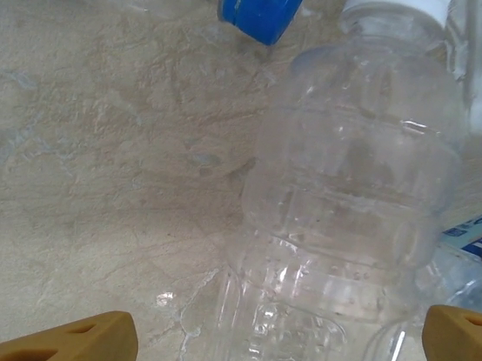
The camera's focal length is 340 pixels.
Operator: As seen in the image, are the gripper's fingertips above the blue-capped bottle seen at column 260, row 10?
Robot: No.
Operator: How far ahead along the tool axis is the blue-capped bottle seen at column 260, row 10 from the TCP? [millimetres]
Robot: About 45 mm.
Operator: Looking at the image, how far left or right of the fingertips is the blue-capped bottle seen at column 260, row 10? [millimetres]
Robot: Left by 5 mm.
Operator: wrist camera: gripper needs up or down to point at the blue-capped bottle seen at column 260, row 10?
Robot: Up.
